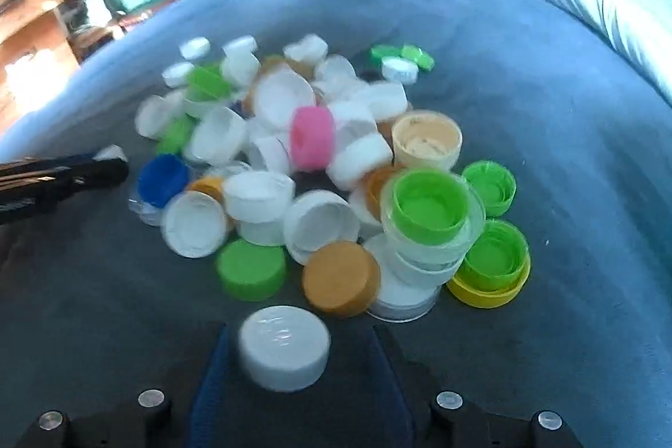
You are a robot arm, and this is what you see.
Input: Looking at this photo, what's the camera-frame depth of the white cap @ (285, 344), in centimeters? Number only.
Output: 11.3
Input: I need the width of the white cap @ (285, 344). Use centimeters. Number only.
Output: 3.0
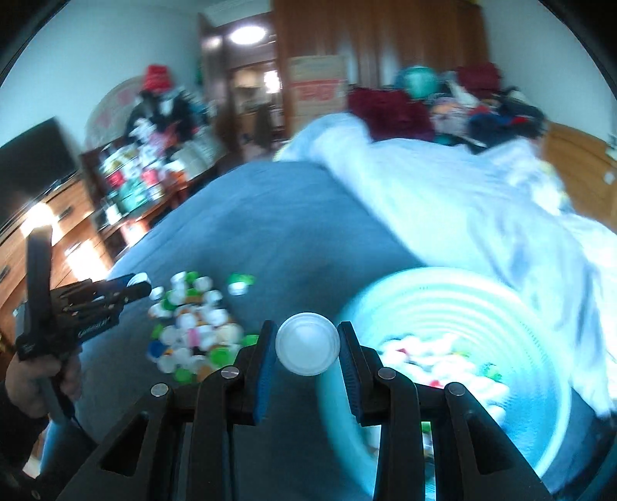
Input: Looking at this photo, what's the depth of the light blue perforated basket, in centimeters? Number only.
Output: 34.4
